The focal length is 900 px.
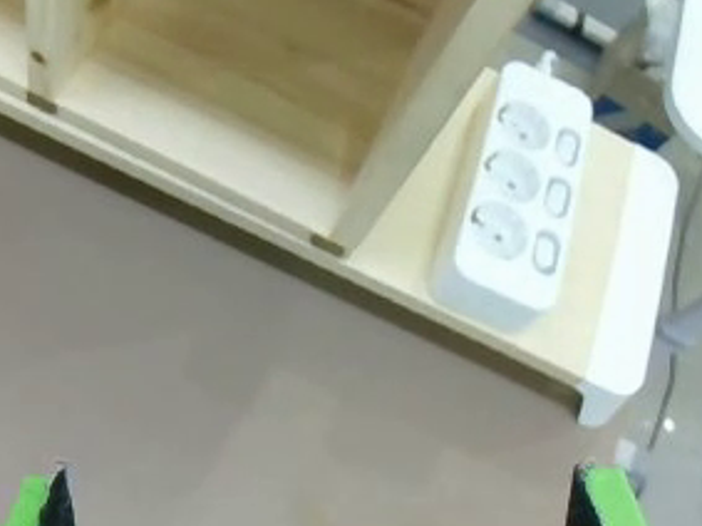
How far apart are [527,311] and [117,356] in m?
0.24

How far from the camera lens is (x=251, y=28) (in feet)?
1.84

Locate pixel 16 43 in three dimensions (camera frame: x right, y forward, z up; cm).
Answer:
(-20.3, 50.9, 13.4)

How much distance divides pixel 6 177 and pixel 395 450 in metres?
0.30

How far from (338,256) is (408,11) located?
184mm

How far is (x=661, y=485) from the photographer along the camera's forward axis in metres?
1.63

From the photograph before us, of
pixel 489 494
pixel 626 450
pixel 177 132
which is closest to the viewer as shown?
pixel 177 132

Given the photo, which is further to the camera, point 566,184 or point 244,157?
point 566,184

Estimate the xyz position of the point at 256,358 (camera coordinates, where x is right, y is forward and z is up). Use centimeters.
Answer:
(-5.7, 54.7, -5.9)

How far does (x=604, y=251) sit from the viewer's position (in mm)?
598

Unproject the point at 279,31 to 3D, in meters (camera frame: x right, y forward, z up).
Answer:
(-0.046, 0.566, 0.150)

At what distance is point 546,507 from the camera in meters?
0.56

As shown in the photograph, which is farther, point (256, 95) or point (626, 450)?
point (626, 450)

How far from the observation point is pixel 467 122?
1.993 ft

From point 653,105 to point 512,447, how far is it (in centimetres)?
138.7

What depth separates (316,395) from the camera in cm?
54.9

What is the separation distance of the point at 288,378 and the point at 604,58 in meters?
1.59

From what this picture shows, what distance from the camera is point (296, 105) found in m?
0.55

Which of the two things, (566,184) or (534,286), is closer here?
(534,286)

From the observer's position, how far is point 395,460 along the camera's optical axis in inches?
21.54

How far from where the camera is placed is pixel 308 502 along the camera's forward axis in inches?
20.49

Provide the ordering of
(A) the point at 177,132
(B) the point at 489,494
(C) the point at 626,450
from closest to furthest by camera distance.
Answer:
(A) the point at 177,132 → (B) the point at 489,494 → (C) the point at 626,450

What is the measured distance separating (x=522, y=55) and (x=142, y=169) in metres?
1.60
